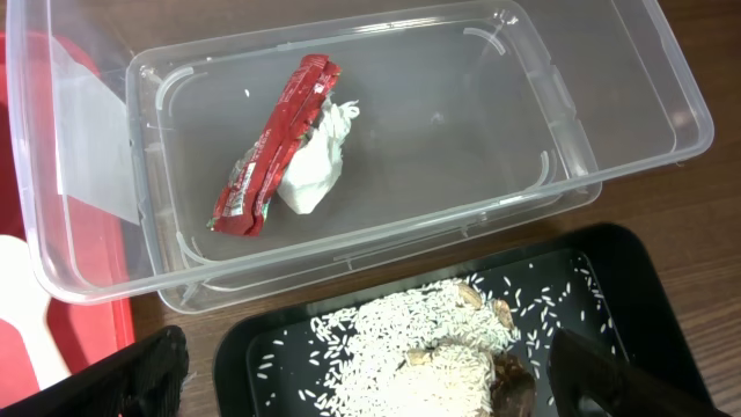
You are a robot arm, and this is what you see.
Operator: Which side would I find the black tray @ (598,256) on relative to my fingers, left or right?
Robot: Right
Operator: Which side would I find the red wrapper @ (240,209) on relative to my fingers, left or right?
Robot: Left
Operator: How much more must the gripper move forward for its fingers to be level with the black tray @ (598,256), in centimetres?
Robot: 15.4cm
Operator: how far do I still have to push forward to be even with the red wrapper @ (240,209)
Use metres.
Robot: 0.117m
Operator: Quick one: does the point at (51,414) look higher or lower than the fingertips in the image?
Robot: Lower
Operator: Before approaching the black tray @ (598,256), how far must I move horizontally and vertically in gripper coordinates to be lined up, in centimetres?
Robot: Right by 16.1cm; down by 6.9cm
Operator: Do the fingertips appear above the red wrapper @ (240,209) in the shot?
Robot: No
